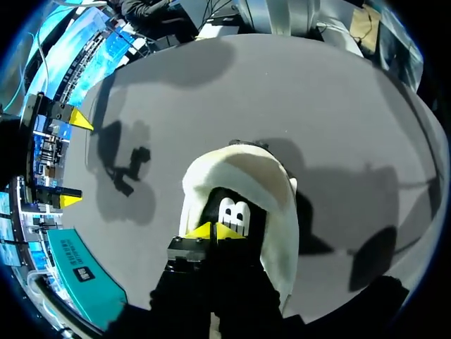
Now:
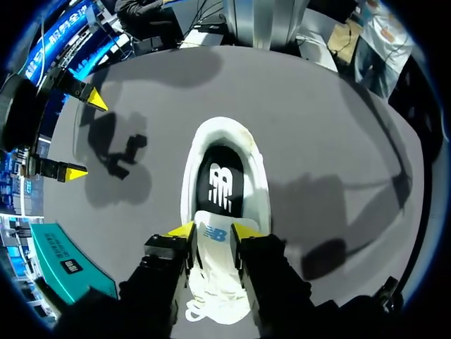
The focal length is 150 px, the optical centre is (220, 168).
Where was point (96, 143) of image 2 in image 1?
[104, 154]
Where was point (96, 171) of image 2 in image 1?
[104, 185]
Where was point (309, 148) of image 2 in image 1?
[349, 163]
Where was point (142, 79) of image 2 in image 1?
[147, 82]
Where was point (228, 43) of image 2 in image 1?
[244, 33]
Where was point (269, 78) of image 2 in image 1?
[295, 68]
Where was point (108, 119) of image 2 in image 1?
[114, 128]
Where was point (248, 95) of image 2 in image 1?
[270, 92]
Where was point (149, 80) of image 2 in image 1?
[153, 82]
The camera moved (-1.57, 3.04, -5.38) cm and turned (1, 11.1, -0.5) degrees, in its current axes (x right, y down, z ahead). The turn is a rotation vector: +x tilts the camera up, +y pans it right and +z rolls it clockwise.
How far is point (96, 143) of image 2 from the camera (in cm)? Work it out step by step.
Same point in image 1: (104, 154)
Lens distortion: too large to triangulate
Depth by eye ≈ 27.1 cm
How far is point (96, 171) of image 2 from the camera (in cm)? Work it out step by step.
Same point in image 1: (104, 185)
Lens distortion: too large to triangulate
Depth by eye ≈ 25.8 cm
